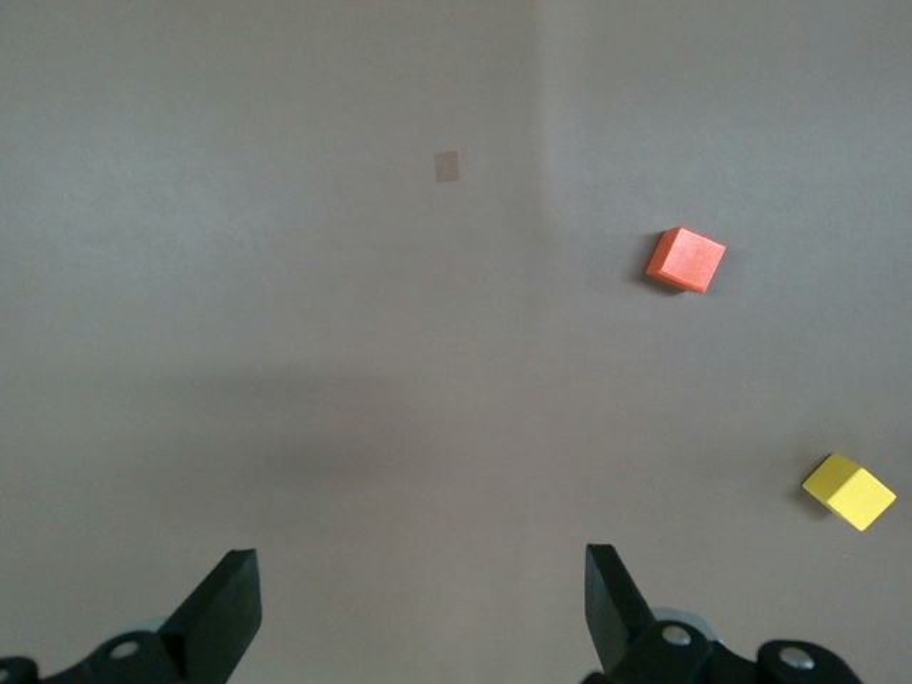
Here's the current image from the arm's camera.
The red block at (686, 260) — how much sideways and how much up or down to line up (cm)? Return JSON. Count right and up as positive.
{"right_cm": 22.5, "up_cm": 11.4}
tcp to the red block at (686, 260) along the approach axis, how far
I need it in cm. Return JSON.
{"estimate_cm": 37.2}
